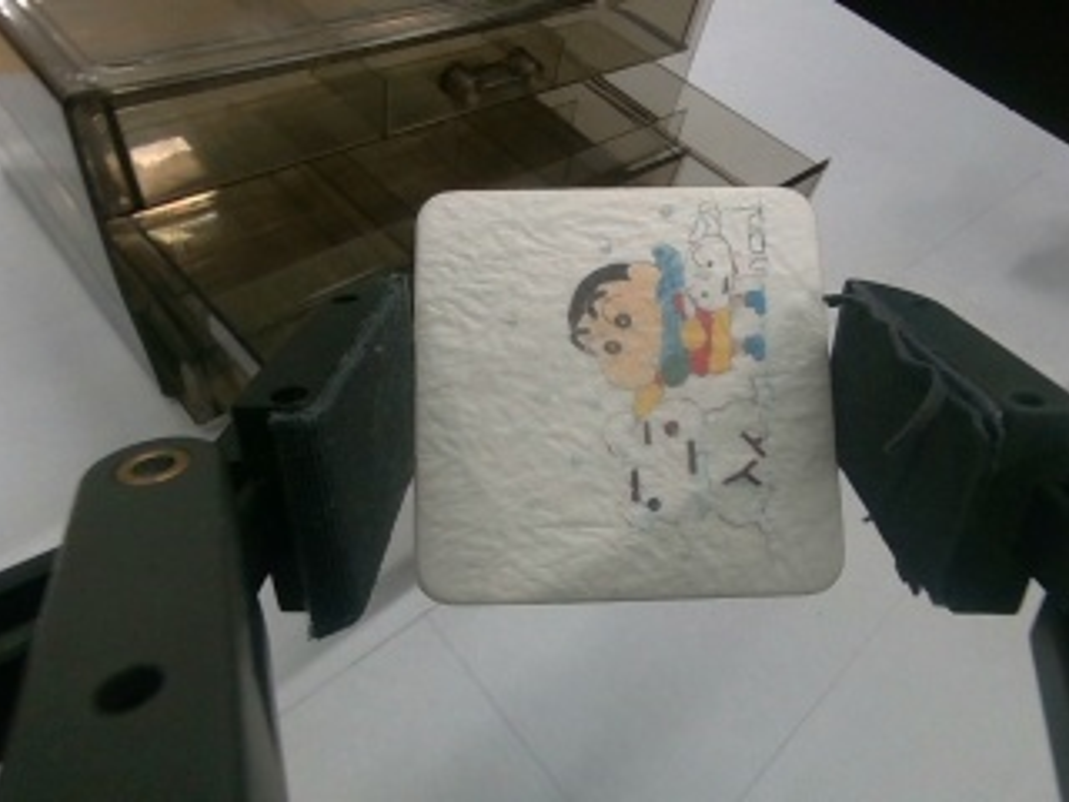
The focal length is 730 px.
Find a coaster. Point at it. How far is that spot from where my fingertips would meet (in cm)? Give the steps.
Where the fingertips would meet: pixel (606, 369), depth ≈ 10.8 cm
Coaster: pixel (626, 392), depth ≈ 10.7 cm
Forward = object depth - fingertip depth = 10.7 - 10.8 = -0.1 cm
Right of the fingertips ≈ 0.3 cm
Down from the fingertips ≈ 0.3 cm
Total distance = √(forward² + right² + down²) = √((-0.1)² + 0.3² + 0.3²) = 0.4 cm
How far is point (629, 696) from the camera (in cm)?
20.2
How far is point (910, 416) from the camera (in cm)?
8.8
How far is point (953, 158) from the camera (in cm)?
45.7
